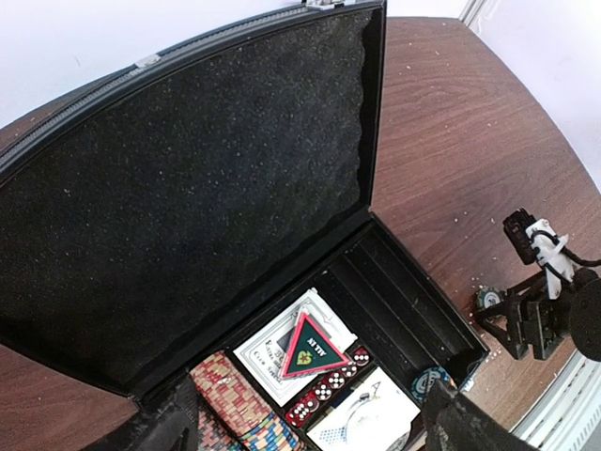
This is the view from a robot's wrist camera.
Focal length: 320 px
Q1. What depth does the camera see the spot at (206, 21) at? Report lengths in inches.
A1. 16.0

Q2. What depth does the camera see the spot at (279, 209) at? Report lengths in inches.
A2. 9.4

Q3. What depth does the camera see the spot at (460, 331) at? Report lengths in inches.
A3. 11.8

Q4. What depth does the camera see the spot at (468, 279) at? Report lengths in inches.
A4. 13.8

